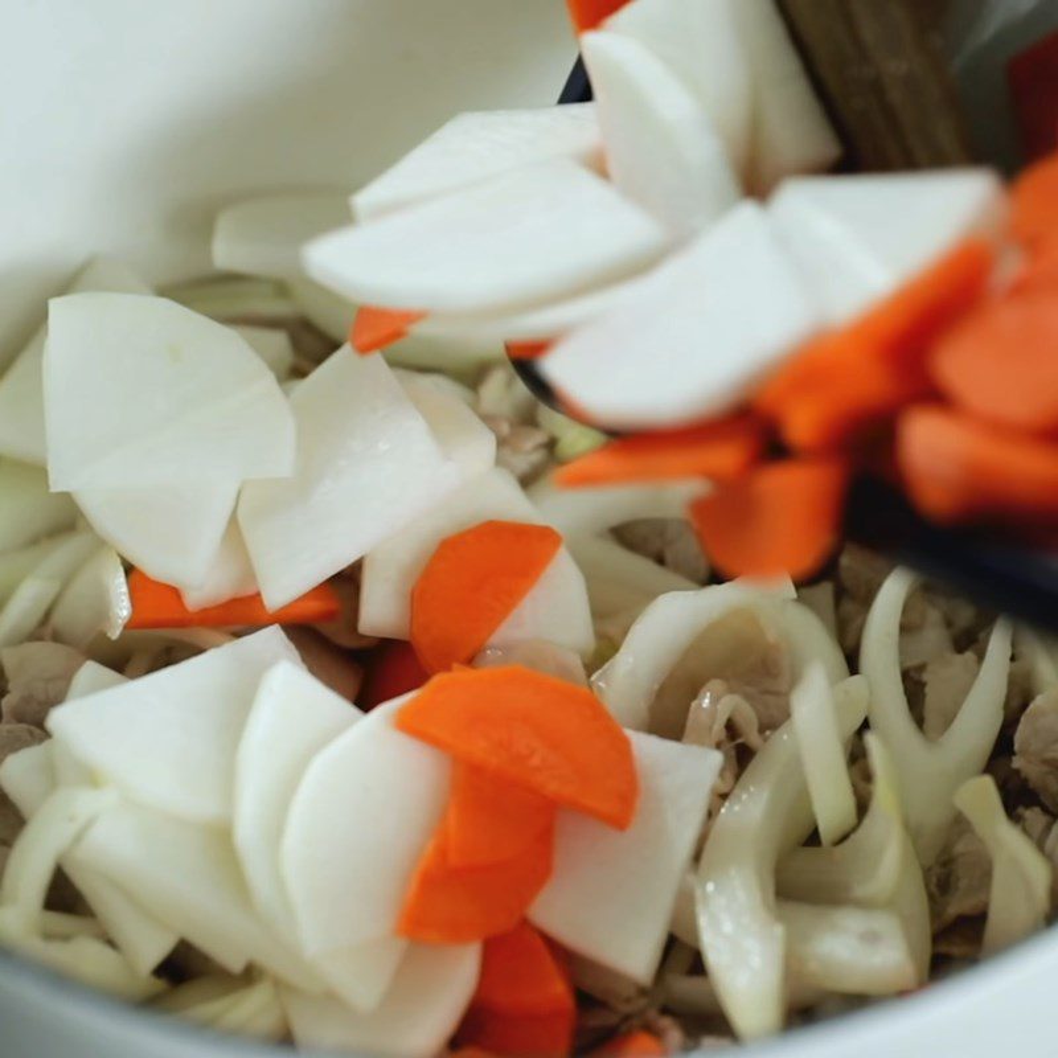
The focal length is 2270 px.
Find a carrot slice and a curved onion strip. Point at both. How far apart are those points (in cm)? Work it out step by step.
Carrot slice: pixel (532, 737), depth ≈ 33.5 cm
Curved onion strip: pixel (751, 874), depth ≈ 33.5 cm
Gap in the image plane ≈ 3.8 cm
Depth gap = 33.5 − 33.5 = 0.0 cm
Total distance = √(gap in the image plane² + depth gap²) = √(3.8² + 0.0²) = 3.8 cm
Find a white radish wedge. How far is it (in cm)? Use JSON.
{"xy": [492, 245], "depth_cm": 28.5}
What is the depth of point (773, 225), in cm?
26.7
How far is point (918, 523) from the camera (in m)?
0.261
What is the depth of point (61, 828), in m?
0.330
